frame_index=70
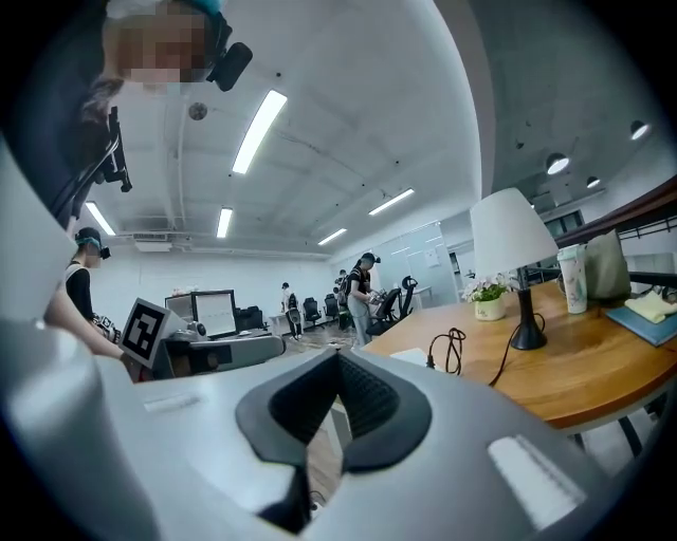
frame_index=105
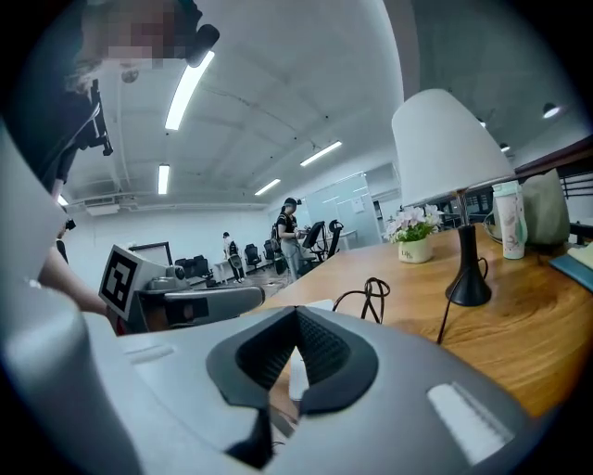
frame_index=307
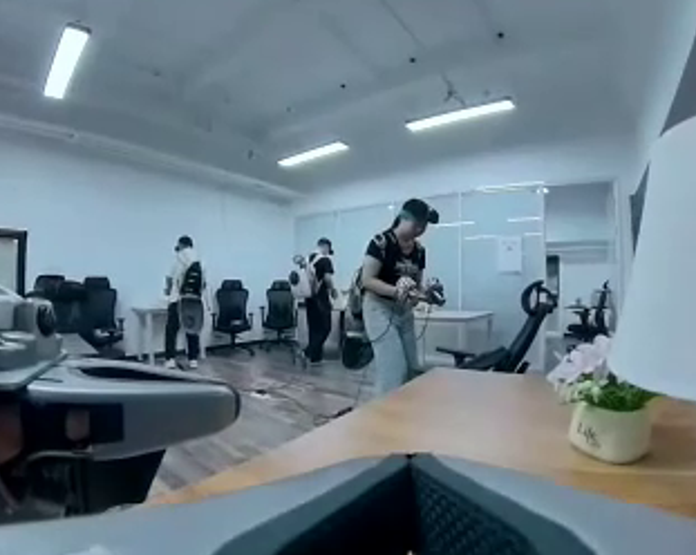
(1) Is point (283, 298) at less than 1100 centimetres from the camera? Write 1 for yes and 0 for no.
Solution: 1
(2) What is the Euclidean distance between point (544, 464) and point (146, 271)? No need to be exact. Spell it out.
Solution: four hundred ninety-seven centimetres
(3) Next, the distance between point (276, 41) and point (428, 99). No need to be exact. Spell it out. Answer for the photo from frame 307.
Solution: one hundred ninety-nine centimetres
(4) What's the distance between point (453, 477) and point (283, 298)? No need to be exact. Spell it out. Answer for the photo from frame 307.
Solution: five hundred fifty centimetres
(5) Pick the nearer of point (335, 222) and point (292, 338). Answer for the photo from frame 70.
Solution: point (292, 338)
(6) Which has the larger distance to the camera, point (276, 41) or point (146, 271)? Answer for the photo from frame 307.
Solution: point (146, 271)
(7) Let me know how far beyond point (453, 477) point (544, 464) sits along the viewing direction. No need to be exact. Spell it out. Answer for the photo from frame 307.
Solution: thirty centimetres
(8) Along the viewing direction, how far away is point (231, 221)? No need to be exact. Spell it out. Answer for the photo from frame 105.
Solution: four hundred eighty-nine centimetres
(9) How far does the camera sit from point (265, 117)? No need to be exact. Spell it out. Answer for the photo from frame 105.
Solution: two hundred forty-three centimetres
